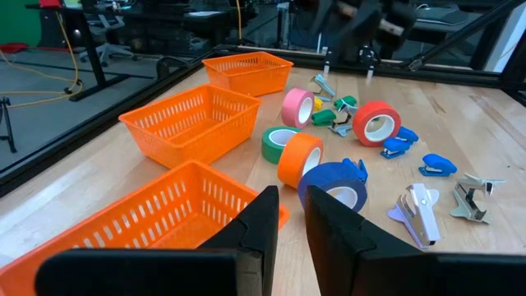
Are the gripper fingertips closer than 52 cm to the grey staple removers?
Yes.
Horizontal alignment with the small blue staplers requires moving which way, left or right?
Right.
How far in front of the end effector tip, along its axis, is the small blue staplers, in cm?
20.3 cm.
